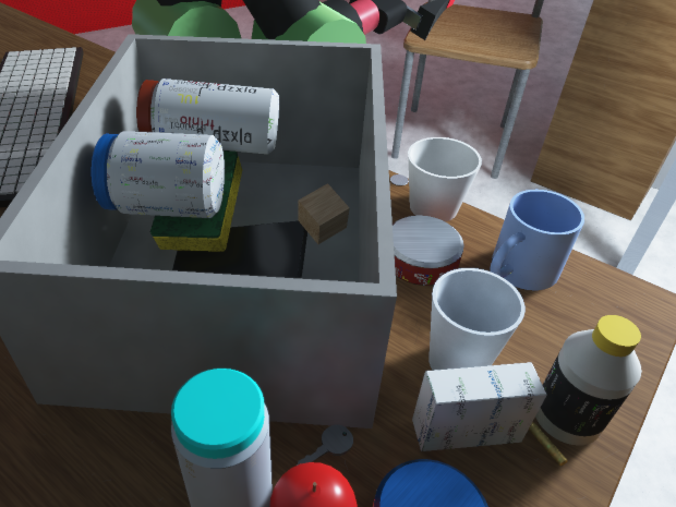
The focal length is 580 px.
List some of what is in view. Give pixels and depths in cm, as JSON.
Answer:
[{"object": "key", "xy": [332, 443], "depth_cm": 49.5}, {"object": "phone", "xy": [252, 252], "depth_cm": 59.6}, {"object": "cup", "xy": [435, 188], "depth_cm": 67.6}, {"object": "box", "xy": [477, 406], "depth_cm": 45.9}]

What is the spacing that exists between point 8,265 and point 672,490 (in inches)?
58.58

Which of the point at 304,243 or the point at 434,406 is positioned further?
the point at 304,243

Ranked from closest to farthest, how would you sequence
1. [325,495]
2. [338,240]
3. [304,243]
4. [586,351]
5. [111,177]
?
[325,495], [586,351], [111,177], [304,243], [338,240]

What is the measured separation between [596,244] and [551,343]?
1536 mm

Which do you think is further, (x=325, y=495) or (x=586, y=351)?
(x=586, y=351)

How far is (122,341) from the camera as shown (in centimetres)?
43.9

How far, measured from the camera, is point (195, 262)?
2.005 feet

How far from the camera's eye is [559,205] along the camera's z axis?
25.39 inches

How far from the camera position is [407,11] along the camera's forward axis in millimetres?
884

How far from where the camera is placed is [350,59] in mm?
688

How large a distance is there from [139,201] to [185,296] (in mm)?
179

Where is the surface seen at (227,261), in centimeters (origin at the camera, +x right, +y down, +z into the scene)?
(-11.5, 0.8, 59.9)

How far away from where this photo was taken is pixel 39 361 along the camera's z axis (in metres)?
0.461

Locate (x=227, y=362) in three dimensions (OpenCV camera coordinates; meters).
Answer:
(-0.087, 0.086, 0.453)

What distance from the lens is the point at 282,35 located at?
2.407 feet

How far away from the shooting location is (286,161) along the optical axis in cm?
78.8

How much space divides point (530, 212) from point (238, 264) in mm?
327
